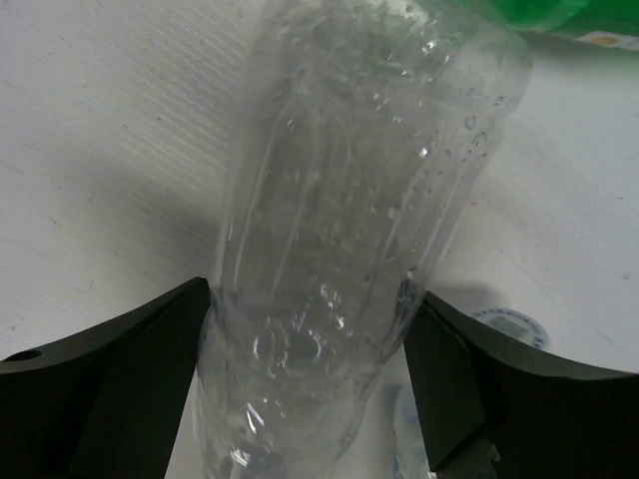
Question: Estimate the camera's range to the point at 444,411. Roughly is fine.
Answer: 10 cm

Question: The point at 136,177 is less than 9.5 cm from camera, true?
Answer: nope

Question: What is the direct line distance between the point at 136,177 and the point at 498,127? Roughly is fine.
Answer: 13 cm

